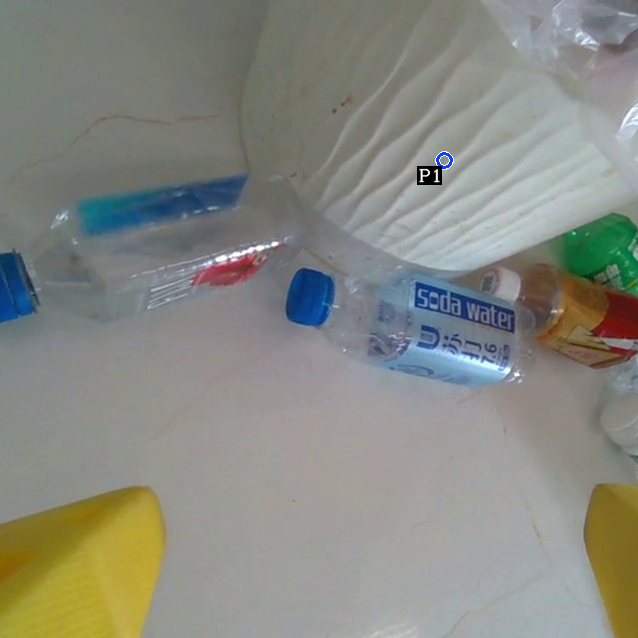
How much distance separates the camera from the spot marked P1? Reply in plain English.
Close to 22.2 cm.

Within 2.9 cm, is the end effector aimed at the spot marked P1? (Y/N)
N

